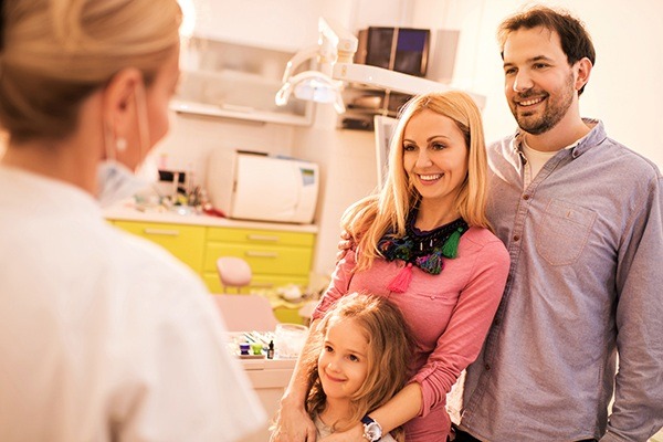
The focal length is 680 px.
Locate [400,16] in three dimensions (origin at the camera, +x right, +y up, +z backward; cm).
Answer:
(47, 138, -457)

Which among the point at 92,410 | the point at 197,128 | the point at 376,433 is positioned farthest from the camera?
the point at 197,128

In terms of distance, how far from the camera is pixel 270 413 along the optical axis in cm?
236

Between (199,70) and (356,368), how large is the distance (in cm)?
356

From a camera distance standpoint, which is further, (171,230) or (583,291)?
(171,230)

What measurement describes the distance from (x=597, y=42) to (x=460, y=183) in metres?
1.53

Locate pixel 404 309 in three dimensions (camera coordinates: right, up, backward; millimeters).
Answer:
(183, -222, -1690)

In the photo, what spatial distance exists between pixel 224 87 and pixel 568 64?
3.53m

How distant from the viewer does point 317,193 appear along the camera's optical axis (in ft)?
15.6

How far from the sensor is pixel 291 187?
456 centimetres

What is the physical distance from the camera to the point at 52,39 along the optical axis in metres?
0.71

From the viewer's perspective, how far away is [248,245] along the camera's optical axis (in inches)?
180

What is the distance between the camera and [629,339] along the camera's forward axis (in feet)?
5.29

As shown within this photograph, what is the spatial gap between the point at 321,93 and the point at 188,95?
97.2 inches

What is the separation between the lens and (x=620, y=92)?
270 centimetres

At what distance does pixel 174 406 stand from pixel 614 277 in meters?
1.26

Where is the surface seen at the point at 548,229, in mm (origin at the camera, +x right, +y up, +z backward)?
(540, -21, -1686)

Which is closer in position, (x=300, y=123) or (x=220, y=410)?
(x=220, y=410)

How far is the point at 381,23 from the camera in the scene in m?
4.55

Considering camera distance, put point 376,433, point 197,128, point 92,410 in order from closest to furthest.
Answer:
point 92,410, point 376,433, point 197,128

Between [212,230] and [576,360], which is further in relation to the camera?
[212,230]

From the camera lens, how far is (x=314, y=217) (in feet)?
16.0

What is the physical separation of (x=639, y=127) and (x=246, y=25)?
9.69 ft
